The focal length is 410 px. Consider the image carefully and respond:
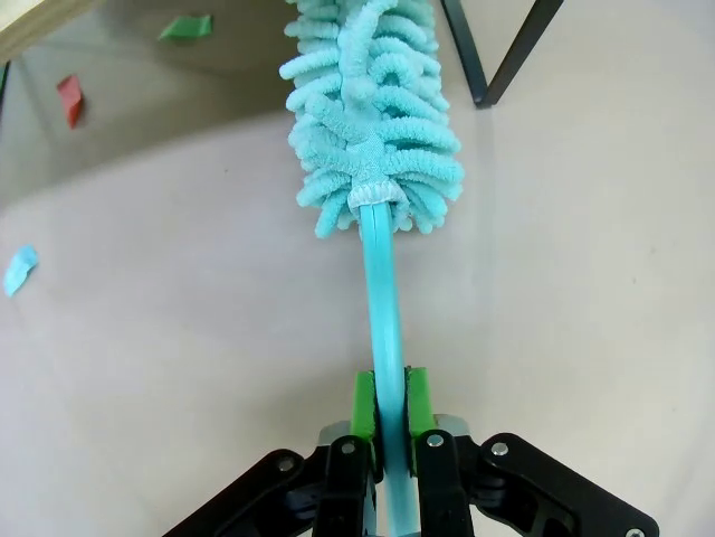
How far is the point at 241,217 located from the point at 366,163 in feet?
0.405

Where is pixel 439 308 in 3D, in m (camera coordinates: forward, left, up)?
(0.222, -0.043, -0.018)

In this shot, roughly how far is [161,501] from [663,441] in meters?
0.360

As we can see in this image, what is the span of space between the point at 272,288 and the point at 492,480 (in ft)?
0.542

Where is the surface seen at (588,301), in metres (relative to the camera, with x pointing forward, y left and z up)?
(0.219, -0.137, -0.016)

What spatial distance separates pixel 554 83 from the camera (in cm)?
21.9

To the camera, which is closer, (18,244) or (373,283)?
(373,283)

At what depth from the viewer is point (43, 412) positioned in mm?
233

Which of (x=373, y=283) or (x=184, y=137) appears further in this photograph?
(x=184, y=137)

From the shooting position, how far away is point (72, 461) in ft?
0.762

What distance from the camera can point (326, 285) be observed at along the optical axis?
22.5 centimetres

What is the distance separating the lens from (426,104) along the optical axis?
0.126 metres

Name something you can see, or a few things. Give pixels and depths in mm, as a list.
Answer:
- fluffy teal duster [374, 112]: 126 mm

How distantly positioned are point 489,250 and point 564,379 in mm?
93

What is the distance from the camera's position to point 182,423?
0.228 metres

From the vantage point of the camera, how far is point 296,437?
0.740ft

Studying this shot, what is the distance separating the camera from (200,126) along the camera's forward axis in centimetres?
22.8
